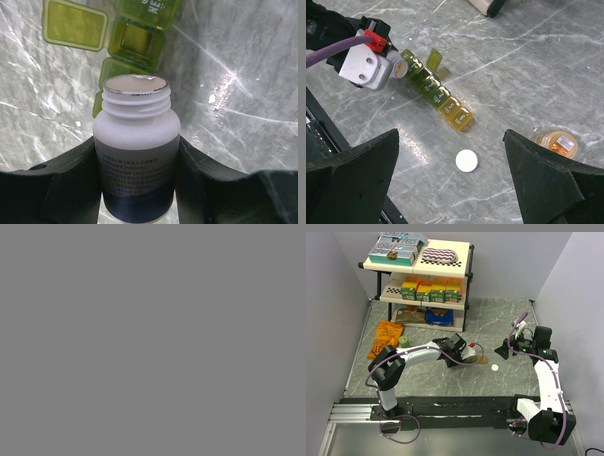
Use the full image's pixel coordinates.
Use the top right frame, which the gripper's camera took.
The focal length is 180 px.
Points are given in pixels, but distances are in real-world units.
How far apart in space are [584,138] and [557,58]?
6.10 inches

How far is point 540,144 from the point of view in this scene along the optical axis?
24.5 cm

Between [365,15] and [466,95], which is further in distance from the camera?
[365,15]

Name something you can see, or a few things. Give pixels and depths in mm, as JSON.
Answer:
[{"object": "small amber jar", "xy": [558, 142], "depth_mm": 227}, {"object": "white round cap", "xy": [467, 160], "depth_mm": 323}]

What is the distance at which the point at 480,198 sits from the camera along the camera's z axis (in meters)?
0.316

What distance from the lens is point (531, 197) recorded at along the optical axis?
96 mm

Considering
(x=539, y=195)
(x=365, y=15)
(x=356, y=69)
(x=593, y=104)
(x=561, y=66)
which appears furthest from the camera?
(x=365, y=15)

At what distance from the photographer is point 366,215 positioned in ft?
0.319

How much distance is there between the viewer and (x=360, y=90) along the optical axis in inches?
16.10

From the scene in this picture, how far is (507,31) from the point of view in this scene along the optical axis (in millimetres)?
379

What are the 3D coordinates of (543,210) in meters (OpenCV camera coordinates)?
(0.038, 0.045, 0.082)

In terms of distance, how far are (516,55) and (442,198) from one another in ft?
1.006

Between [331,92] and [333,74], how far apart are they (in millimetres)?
47

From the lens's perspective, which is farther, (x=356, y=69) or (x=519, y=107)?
(x=519, y=107)

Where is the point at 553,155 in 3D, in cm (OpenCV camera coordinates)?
(4.7, 2.2, 9.0)

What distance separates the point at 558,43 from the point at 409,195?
0.407m

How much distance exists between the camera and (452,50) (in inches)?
15.40

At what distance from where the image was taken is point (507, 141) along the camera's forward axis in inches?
5.60
